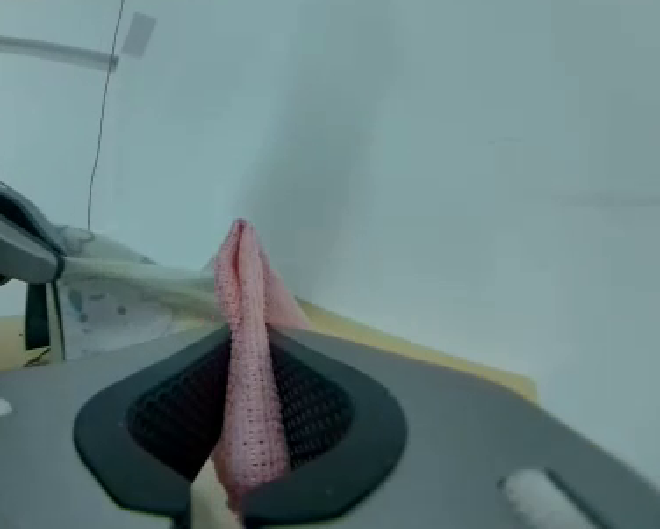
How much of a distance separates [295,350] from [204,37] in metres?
0.842

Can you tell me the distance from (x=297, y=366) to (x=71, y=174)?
46.66 inches

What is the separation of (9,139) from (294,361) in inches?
47.64

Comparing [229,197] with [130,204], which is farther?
[130,204]

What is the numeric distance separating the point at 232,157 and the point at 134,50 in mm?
803

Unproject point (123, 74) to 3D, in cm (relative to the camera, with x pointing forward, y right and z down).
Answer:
(67.9, -82.3, -76.9)

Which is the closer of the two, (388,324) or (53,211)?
(388,324)

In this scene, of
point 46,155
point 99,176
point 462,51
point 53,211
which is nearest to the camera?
point 462,51

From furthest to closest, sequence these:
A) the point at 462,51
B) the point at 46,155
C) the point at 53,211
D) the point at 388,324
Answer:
1. the point at 53,211
2. the point at 46,155
3. the point at 388,324
4. the point at 462,51

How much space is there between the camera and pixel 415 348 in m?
0.426

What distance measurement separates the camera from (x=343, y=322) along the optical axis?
47.4cm

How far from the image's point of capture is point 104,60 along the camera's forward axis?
0.588 m

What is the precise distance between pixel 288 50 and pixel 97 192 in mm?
972

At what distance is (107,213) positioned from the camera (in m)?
0.852

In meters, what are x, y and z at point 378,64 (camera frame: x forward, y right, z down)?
(0.357, 0.097, -0.306)

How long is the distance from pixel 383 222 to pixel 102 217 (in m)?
1.112

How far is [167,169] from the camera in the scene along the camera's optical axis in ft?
2.256

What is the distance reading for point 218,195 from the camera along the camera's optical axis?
23.73 inches

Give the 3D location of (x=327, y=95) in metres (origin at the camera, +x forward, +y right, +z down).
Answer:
(0.411, 0.010, -0.290)

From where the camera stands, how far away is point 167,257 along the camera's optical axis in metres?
0.769

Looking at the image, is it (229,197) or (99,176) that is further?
(99,176)

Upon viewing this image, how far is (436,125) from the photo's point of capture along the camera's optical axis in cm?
34.8

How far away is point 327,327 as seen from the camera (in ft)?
1.481
